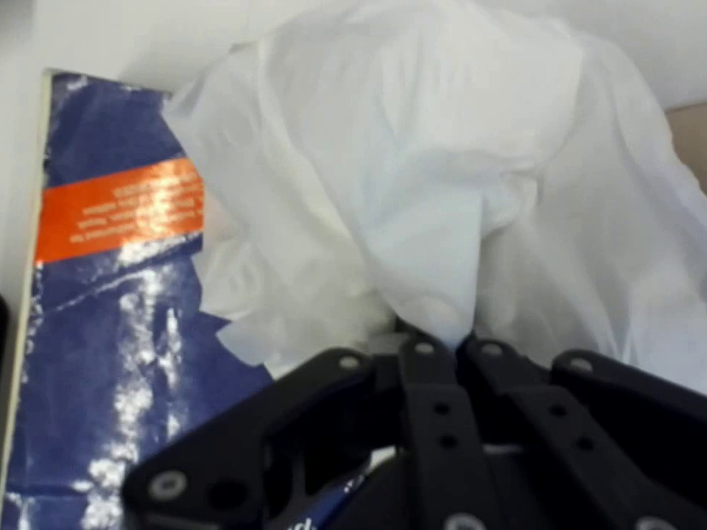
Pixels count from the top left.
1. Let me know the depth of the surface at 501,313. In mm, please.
144 millimetres
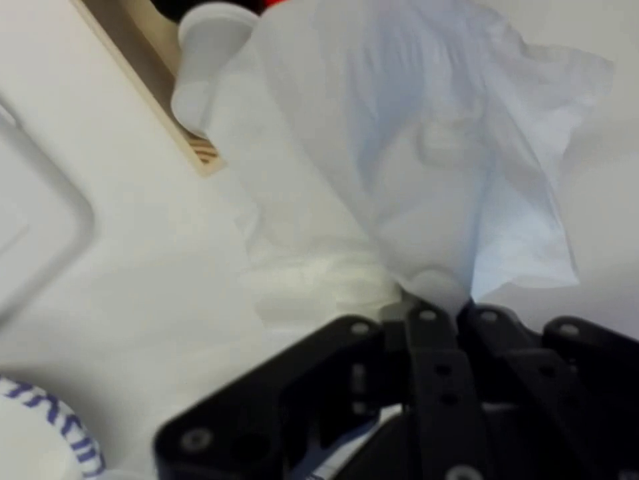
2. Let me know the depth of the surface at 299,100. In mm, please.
141 millimetres
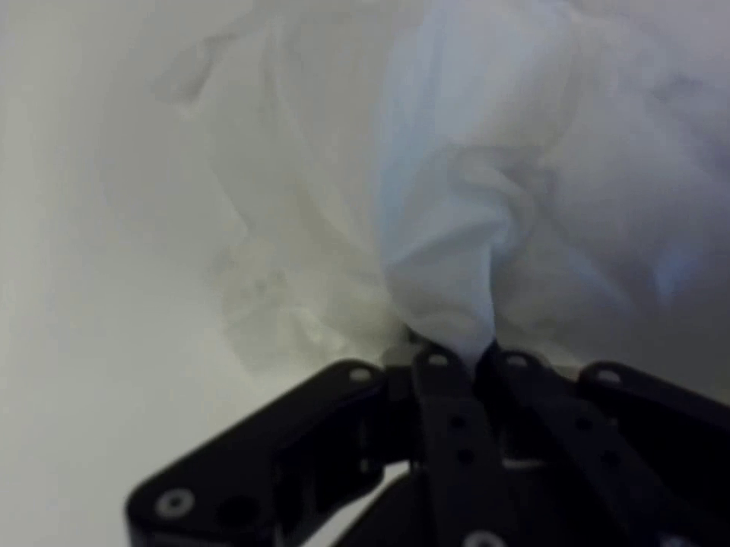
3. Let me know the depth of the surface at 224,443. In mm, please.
97 millimetres
